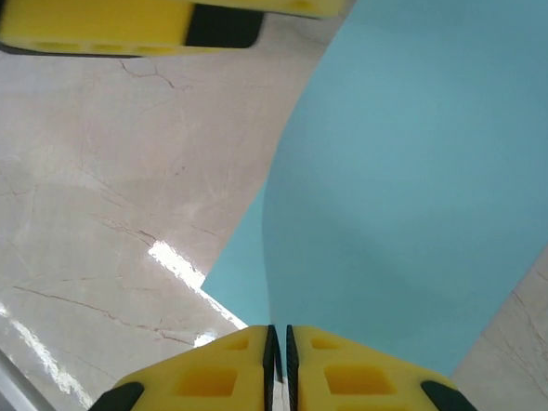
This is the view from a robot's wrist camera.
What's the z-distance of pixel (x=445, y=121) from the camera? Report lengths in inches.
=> Around 5.1 inches
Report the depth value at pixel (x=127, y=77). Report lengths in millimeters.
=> Around 169 millimeters
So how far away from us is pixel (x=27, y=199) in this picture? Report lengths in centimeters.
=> Around 18.0 centimeters
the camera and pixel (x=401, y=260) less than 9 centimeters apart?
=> No
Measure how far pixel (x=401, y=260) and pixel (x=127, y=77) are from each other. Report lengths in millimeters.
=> Around 144 millimeters
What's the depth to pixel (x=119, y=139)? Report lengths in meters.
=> Around 0.168 meters
